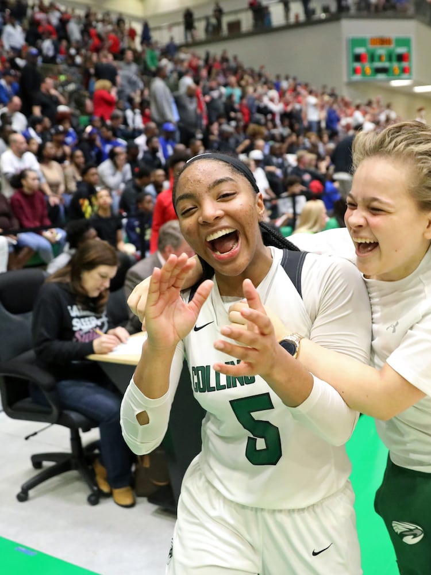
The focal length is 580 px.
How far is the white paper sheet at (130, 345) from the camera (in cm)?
294.3
